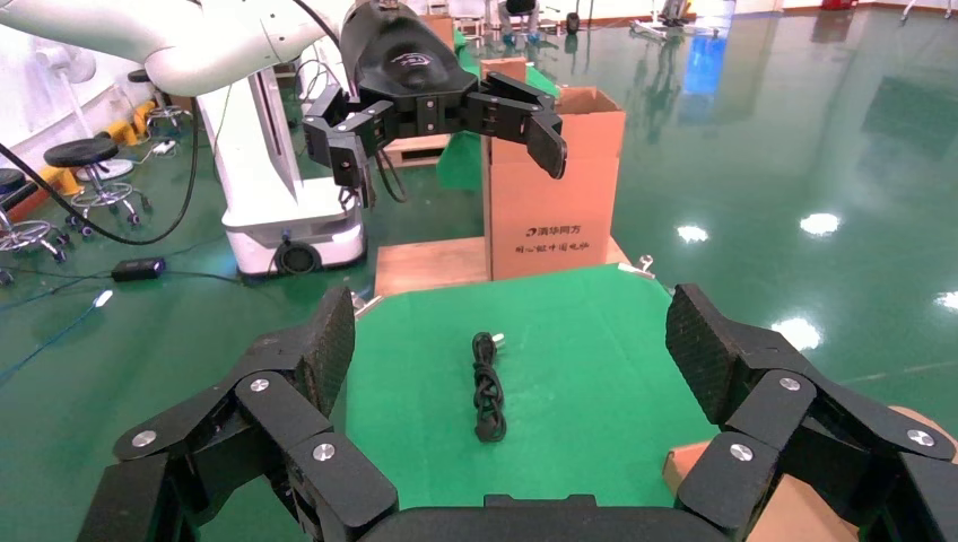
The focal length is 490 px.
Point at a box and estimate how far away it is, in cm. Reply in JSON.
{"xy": [547, 213], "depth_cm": 158.7}
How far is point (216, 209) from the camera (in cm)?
280.1
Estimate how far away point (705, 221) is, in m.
2.135
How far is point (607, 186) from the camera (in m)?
1.548
